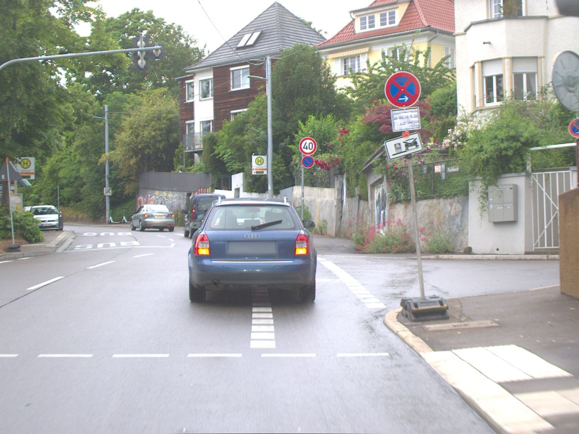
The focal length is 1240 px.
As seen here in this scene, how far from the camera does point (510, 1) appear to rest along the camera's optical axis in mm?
48481

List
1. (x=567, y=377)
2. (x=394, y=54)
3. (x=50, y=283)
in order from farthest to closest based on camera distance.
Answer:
(x=394, y=54), (x=50, y=283), (x=567, y=377)

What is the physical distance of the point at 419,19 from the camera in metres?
74.8

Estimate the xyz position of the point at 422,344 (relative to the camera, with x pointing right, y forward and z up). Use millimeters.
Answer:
(1298, 12176, -1238)

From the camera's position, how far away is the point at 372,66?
71623mm

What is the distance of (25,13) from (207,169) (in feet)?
98.2

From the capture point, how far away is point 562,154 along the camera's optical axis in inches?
1182

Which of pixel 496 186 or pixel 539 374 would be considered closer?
pixel 539 374

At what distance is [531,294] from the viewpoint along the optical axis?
52.6 feet

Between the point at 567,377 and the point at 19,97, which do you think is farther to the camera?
the point at 19,97

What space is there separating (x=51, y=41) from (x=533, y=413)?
33.3 metres

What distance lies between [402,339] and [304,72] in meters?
48.1

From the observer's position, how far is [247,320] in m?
14.9

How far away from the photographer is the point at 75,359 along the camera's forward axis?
445 inches

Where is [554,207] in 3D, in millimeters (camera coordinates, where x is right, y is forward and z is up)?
(6420, 30137, 225)

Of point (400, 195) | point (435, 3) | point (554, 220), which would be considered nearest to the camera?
point (554, 220)

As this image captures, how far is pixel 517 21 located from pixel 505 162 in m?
19.0

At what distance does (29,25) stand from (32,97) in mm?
4026

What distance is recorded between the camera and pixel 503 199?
3030 cm

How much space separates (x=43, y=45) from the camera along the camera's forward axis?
38.9 m

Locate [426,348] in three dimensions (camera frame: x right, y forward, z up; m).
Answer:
(1.32, 11.95, -1.26)

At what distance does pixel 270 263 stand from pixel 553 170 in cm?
1582

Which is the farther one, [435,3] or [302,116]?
[435,3]
